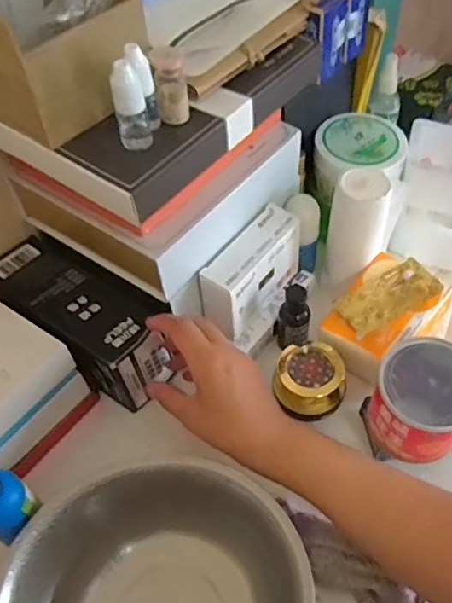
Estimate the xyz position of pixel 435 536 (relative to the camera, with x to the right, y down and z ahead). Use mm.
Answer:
(147, 165, 349)

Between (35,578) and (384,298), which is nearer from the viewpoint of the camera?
(35,578)

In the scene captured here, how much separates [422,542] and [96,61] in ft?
1.27

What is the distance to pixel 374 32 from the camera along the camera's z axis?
58.4 cm

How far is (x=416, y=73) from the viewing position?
73.8 cm

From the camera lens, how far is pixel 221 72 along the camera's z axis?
0.44 metres

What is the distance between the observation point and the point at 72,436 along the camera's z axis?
684mm

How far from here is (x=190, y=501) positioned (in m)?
0.41

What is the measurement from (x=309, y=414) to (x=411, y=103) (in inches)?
17.19

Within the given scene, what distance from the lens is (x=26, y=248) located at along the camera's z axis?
0.53 metres

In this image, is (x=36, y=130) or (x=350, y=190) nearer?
(x=36, y=130)

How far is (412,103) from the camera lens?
70.1 cm

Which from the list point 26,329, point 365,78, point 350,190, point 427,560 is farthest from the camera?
point 365,78

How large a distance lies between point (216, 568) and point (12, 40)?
0.37 m

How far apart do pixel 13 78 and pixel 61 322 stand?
182mm

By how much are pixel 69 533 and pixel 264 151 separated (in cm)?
35.9

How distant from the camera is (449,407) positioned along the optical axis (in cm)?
45.6

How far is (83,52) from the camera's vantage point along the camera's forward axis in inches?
15.47

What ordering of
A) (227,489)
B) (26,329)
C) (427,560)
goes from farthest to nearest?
1. (26,329)
2. (227,489)
3. (427,560)

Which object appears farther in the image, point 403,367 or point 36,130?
point 403,367

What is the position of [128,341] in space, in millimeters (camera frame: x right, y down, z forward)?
(-77, 36, 465)

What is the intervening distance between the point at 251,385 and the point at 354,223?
20.3cm

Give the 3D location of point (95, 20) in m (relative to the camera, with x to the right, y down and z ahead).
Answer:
(-0.077, -0.171, 0.394)
